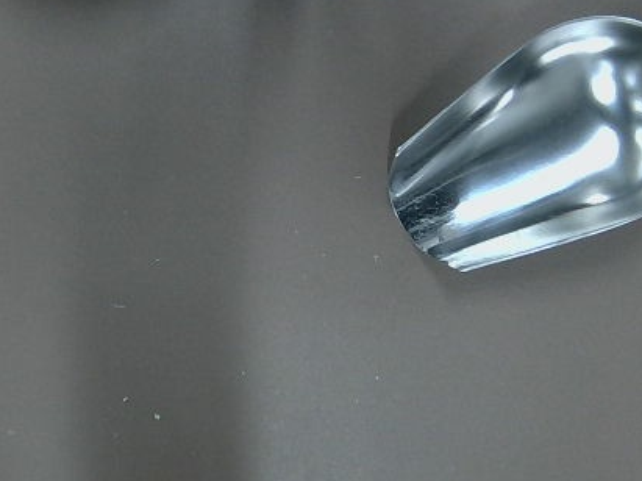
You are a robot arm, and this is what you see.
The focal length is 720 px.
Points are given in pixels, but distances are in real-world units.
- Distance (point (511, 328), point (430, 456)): 7.9 cm.
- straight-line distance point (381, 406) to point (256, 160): 14.4 cm.
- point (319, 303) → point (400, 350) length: 4.9 cm.
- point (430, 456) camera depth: 38.3 cm.
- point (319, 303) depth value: 37.9 cm.
